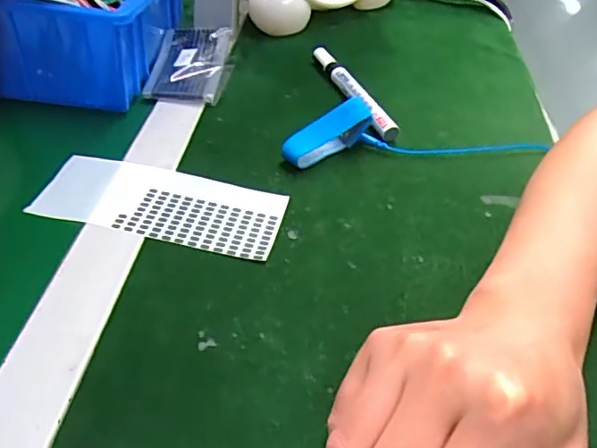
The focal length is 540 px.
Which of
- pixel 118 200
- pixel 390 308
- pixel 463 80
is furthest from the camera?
pixel 463 80

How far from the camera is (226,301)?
0.302 metres

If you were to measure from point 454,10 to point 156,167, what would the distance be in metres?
0.469

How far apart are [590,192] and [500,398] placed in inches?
7.54

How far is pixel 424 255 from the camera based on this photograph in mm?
344

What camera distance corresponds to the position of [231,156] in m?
0.396

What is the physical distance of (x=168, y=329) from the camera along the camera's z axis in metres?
0.281

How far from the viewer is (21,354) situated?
0.848ft

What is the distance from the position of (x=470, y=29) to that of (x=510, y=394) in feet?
1.767

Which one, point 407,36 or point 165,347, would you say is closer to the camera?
point 165,347

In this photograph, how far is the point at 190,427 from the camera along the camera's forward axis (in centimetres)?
24.5

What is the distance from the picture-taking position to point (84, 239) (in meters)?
0.323

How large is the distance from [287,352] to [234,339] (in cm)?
2.9

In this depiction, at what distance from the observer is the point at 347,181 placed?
1.267 feet

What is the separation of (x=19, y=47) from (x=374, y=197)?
28.6 cm

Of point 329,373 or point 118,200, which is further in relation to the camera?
point 118,200

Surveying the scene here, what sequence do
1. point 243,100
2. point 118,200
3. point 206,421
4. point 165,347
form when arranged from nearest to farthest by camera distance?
1. point 206,421
2. point 165,347
3. point 118,200
4. point 243,100

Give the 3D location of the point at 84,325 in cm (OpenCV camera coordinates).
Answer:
(-11.3, 5.4, 27.9)

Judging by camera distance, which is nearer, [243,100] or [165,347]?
[165,347]

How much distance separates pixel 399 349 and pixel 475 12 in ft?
1.896

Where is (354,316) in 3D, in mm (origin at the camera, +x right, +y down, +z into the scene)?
(31, 52, 303)

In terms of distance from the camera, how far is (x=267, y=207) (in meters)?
0.359

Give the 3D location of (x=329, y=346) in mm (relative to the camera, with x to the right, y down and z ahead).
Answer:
(16, 65, 286)
